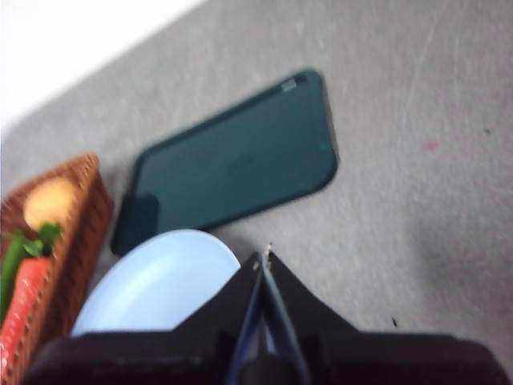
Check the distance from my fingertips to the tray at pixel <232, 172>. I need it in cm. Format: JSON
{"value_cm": 25.2}

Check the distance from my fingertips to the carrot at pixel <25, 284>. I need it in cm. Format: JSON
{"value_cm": 34.9}

